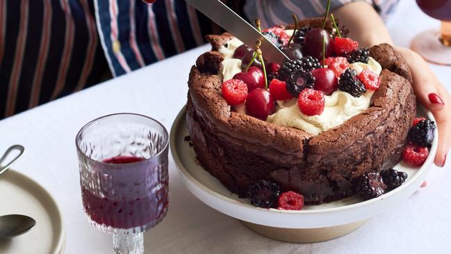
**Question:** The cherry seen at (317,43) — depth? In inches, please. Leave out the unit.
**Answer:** 37.7

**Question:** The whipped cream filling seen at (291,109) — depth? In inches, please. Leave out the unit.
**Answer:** 34.8

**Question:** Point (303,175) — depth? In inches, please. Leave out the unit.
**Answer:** 34.1

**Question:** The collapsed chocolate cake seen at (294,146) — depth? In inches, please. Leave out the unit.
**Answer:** 33.3

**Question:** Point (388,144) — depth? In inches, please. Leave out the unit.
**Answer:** 35.5

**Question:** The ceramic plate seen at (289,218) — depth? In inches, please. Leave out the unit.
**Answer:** 33.0

